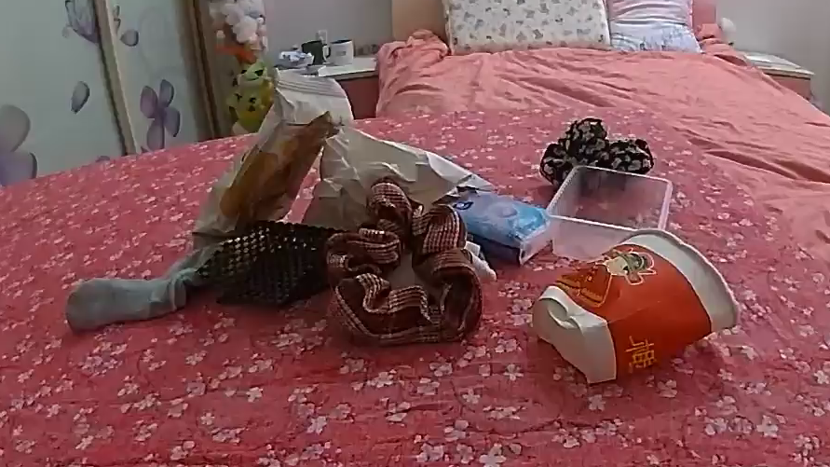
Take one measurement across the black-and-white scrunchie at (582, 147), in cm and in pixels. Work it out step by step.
Physical size ≈ 8.3 cm
Edges: (542, 156), (645, 141)
Size in the image = √((645 − 542)² + (156 − 141)²) = 104 px
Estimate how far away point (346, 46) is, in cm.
213.7
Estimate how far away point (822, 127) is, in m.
1.472
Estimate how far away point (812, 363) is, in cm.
27.9
